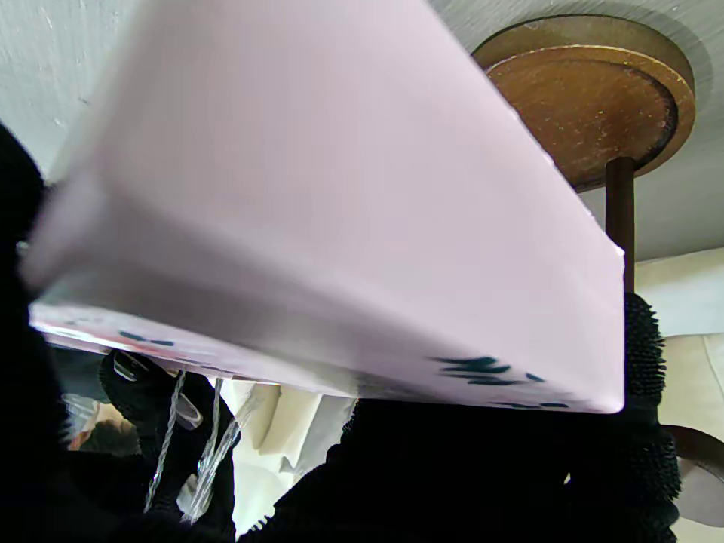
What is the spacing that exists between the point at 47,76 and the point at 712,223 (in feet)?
1.49

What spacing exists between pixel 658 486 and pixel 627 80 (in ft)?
0.51

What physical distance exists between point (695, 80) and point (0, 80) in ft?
1.27

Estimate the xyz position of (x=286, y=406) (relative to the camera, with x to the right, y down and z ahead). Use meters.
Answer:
(-0.133, 0.240, 0.736)

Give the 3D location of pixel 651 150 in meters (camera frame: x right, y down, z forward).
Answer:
(0.149, -0.062, 0.202)

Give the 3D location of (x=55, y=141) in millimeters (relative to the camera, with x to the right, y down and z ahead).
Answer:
(-245, -104, 355)

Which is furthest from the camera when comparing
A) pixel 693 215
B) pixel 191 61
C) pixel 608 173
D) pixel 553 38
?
pixel 693 215

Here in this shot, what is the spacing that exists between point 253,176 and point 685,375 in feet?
1.25

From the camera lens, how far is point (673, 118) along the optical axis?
0.18 m

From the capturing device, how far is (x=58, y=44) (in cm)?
23.2

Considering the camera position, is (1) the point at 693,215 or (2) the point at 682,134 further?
(1) the point at 693,215

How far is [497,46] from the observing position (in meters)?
0.17

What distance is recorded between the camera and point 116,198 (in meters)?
0.04

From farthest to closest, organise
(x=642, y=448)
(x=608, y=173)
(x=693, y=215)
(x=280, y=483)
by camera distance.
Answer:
(x=280, y=483) → (x=693, y=215) → (x=608, y=173) → (x=642, y=448)

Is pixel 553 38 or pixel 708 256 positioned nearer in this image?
pixel 553 38

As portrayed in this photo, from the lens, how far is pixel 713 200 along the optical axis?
25.5 cm

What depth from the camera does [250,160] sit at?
4.3 cm

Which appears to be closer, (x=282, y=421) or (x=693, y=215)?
(x=693, y=215)

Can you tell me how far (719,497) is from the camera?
143mm

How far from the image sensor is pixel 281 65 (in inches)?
1.80

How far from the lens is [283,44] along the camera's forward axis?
0.151ft

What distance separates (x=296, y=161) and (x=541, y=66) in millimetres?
163
